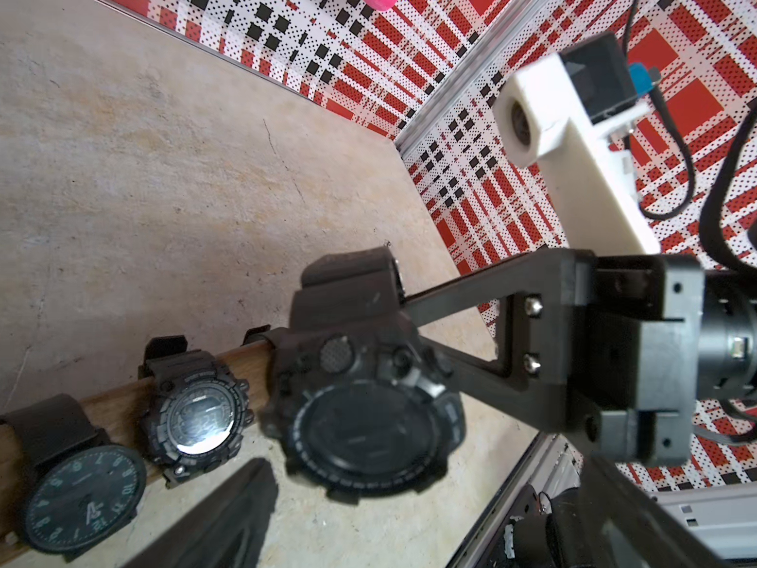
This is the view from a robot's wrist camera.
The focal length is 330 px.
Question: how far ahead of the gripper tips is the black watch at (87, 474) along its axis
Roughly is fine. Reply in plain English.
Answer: The forward offset of the black watch at (87, 474) from the gripper's fingertips along the approach axis is 3 centimetres.

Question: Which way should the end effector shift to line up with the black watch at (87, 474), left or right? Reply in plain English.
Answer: The side of the gripper that the black watch at (87, 474) is on is the left.

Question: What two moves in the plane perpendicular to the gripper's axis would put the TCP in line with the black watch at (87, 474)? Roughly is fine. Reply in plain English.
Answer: To line the gripper up with the black watch at (87, 474) in its own frame, it should move 15 centimetres to the left and 4 centimetres down.

